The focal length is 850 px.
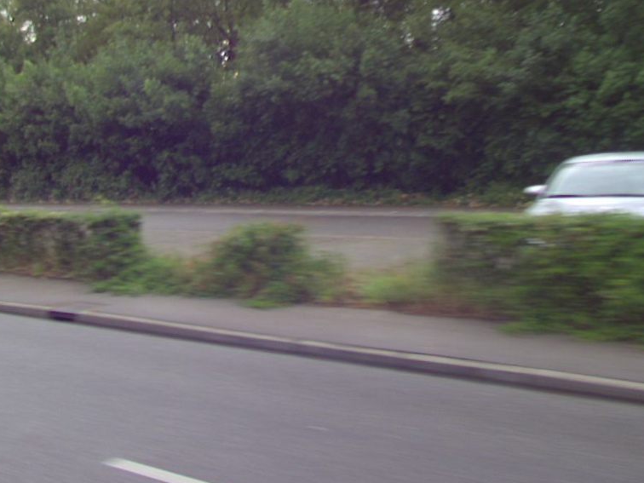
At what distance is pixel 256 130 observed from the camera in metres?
30.4

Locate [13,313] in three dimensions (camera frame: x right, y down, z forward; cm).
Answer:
(-362, 84, 963)

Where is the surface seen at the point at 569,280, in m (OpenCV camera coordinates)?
(2.13, 0.32, 7.99)

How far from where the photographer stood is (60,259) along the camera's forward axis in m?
11.7

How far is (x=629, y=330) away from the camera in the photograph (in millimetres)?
7583

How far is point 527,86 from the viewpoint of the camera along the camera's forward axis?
2471 centimetres

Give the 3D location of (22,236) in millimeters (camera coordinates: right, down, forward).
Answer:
(-4526, -50, 12385)

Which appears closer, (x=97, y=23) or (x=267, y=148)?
(x=267, y=148)

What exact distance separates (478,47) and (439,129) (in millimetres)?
2657

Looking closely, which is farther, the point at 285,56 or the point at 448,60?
the point at 285,56

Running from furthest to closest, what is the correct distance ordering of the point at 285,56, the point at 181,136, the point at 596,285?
the point at 181,136 > the point at 285,56 > the point at 596,285

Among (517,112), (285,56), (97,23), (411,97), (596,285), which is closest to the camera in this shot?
(596,285)

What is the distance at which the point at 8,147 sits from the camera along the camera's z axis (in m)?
37.6

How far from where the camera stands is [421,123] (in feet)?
88.9

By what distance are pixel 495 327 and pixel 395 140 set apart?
65.3ft

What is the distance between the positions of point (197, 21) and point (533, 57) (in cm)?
3378

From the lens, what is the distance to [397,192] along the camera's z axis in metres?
28.9

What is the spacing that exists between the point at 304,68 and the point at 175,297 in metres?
18.8

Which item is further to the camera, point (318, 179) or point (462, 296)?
point (318, 179)

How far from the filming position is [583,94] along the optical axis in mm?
23993

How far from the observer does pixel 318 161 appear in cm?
2992

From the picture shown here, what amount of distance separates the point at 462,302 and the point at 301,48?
21.5 m

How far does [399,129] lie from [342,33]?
403cm
